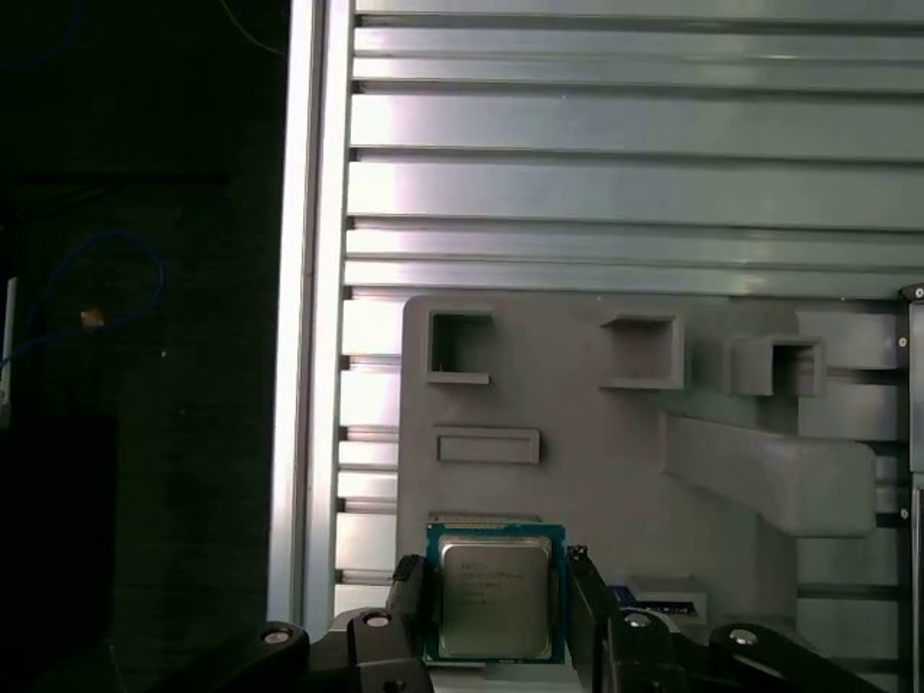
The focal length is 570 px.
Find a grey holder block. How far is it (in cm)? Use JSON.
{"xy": [810, 487], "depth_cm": 17.2}
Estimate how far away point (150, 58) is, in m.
1.227
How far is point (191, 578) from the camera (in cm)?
116.4
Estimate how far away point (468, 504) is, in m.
0.311
